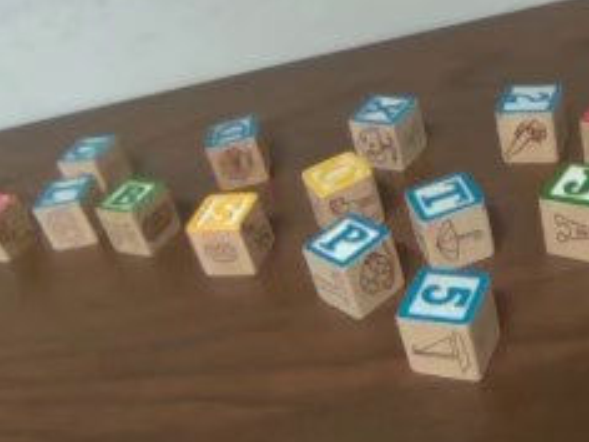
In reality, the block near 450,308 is four centimetres wide.
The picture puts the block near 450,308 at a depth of thirty centimetres.
